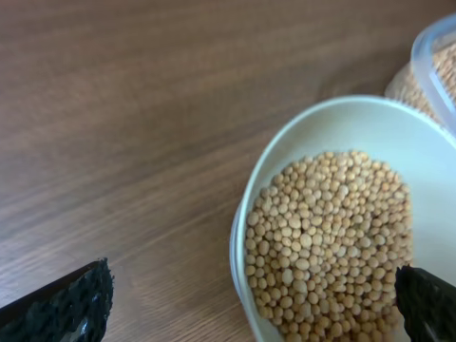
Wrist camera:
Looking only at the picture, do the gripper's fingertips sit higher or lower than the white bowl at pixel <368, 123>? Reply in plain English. In the picture, the gripper's fingertips appear lower than the white bowl at pixel <368, 123>.
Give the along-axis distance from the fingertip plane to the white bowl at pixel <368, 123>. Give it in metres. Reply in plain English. The approach-axis offset between the TCP and the white bowl at pixel <368, 123> is 0.119m.
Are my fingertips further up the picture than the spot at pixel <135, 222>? No.
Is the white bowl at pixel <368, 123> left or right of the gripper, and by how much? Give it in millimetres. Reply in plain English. Measured left/right from the fingertips, the white bowl at pixel <368, 123> sits 68mm to the right.
